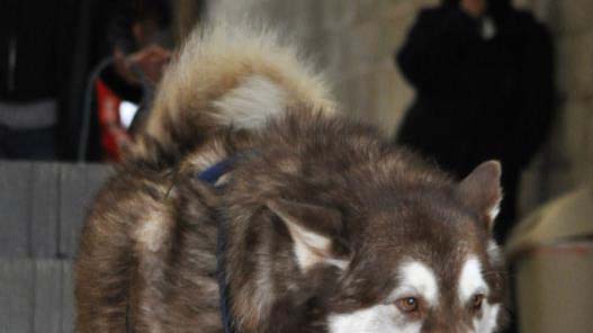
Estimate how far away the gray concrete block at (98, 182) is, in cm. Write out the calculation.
Opposite edges: (90, 163), (90, 201)
True size: about 10.9 cm
Size in pixels = 201 - 163 = 38 px
Focal length: about 3260 px
Depth = focal length * true size / size in pixels = 3260 * 10.9 / 38 = 935.1 cm
